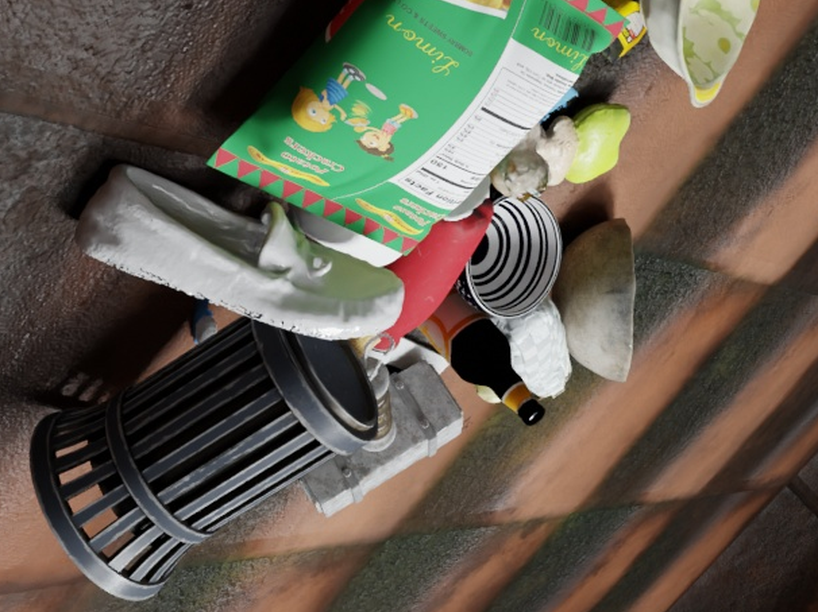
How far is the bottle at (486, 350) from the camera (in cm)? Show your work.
Edge pixels: (433, 312), (545, 413)
Actual size: about 14.4 cm
Size in pixels = sqrt((545 - 433)^2 + (413 - 312)^2) = 151 px
Focal length: about 1240 px
Depth = focal length * actual size / size in pixels = 1240 * 14.4 / 151 = 118.3 cm
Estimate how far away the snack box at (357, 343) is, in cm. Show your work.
Edge pixels: (264, 213), (364, 354)
Actual size: about 14.9 cm
Size in pixels = sqrt((364 - 264)^2 + (354 - 213)^2) = 173 px
Depth = focal length * actual size / size in pixels = 1240 * 14.9 / 173 = 106.8 cm
